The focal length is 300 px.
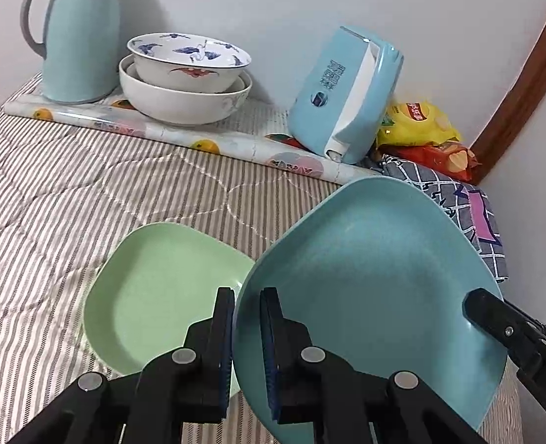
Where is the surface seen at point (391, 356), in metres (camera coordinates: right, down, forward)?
(0.063, 0.070, 0.140)

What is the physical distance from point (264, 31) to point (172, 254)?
39.9 centimetres

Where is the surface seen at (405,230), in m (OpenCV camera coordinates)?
(0.075, 0.005, 0.160)

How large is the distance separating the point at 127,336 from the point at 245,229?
0.172m

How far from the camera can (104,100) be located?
39.4cm

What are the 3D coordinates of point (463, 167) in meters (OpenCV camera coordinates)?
(0.329, -0.090, 0.440)

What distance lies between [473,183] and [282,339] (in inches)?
30.66

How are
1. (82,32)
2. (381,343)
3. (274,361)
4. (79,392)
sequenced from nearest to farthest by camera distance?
1. (79,392)
2. (274,361)
3. (381,343)
4. (82,32)

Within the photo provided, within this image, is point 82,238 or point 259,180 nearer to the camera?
point 82,238

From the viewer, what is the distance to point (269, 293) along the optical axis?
0.112 metres

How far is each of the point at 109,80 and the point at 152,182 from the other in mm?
218

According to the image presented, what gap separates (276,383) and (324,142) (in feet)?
1.318

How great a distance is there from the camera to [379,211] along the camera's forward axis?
0.156 m

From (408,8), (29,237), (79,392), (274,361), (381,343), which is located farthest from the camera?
(408,8)

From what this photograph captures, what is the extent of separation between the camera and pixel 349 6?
40.6 centimetres

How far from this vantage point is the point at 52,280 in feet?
0.720

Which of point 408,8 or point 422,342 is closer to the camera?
point 422,342

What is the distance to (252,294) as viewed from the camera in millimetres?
115

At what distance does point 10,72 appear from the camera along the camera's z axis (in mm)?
396

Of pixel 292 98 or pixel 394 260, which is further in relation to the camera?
pixel 292 98

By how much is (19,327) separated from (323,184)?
0.409 meters

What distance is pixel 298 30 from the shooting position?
1.447ft

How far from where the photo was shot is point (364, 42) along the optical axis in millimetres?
342
